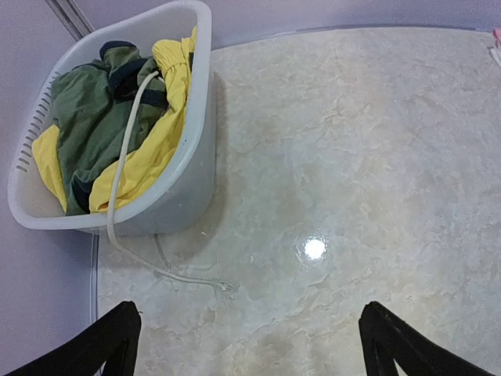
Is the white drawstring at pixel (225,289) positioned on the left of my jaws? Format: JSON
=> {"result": true}
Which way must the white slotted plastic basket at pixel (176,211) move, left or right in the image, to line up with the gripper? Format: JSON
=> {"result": "right"}
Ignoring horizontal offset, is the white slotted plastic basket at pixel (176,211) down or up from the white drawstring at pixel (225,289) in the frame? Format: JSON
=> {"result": "up"}
